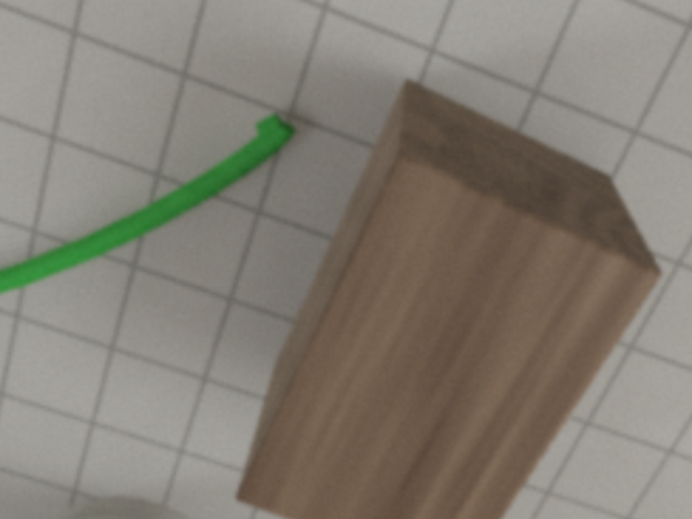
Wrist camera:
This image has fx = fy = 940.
**Which has the larger depth value, the point at (x=463, y=460) or the point at (x=92, y=492)?**
point at (x=92, y=492)

**does the point at (x=58, y=460) sit further than 20 centimeters away from the lens
(yes/no)**
Yes.

**What's the camera's distance to the block at (x=443, y=336) in cm? Roughly is fine. Digits only.**
17

**What's the camera depth reading for the point at (x=562, y=86) in cm? Roughly is fine. Digits only.**
20

**If I drew a straight line from the block at (x=443, y=336) to the point at (x=463, y=460), how long would it be in cm? Roughly is fine. Digits only.**
3

**The point at (x=667, y=83) — depth in cm? Roughly is fine. Digits only.**
20

